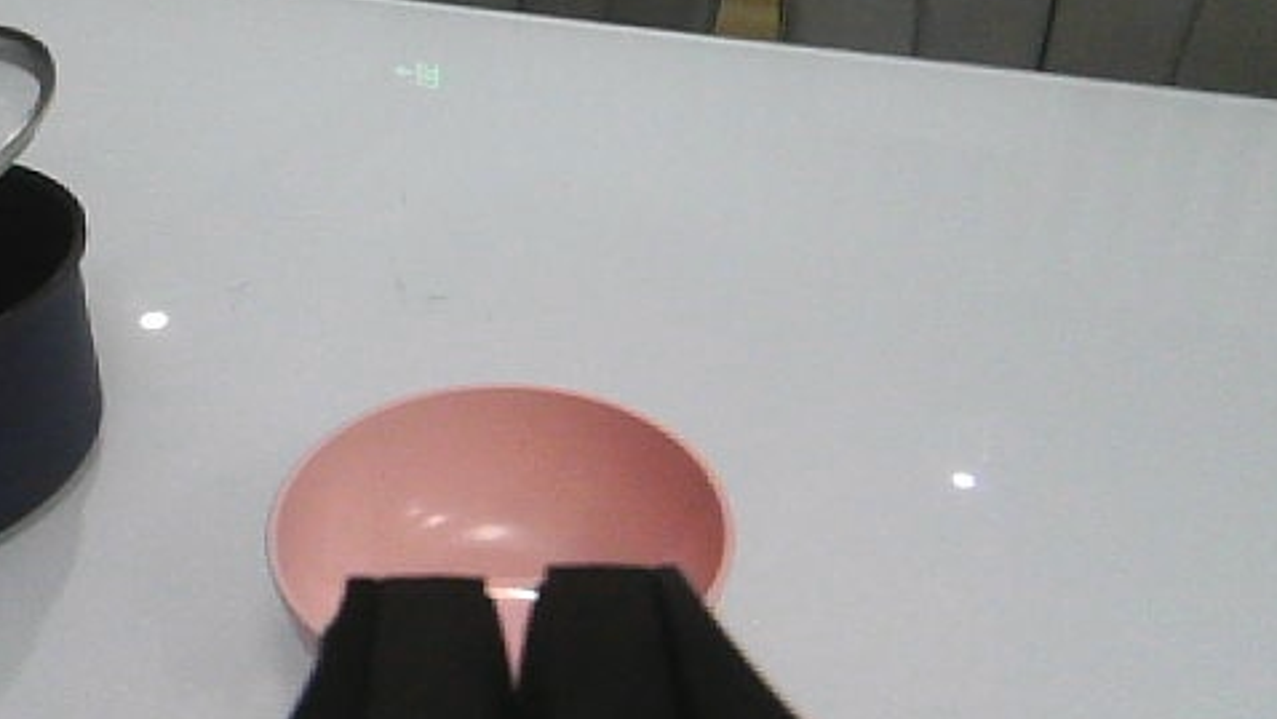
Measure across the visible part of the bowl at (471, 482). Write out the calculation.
Physical span ≈ 13.3 cm
Edges: (275, 502), (731, 540)
Apparent span = √((731 − 275)² + (540 − 502)²) = 458 px
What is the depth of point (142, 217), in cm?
67.4
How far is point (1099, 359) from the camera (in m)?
0.56
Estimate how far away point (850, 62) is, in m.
0.85
